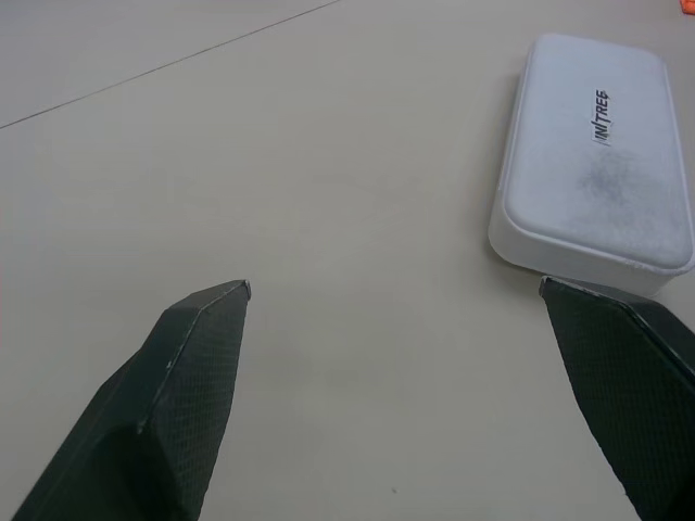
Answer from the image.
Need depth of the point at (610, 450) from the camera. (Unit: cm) 7.3
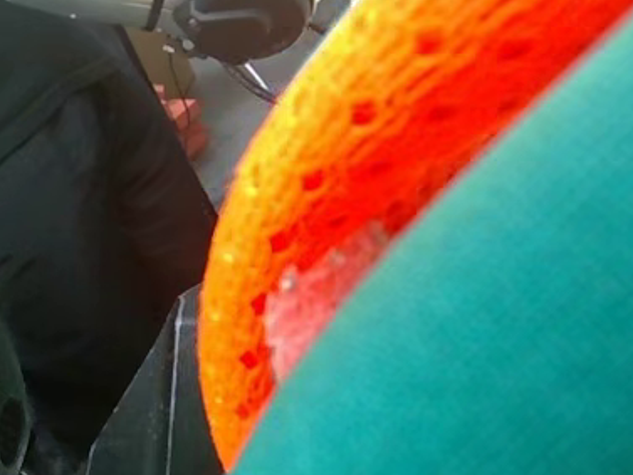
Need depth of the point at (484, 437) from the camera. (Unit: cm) 4.6
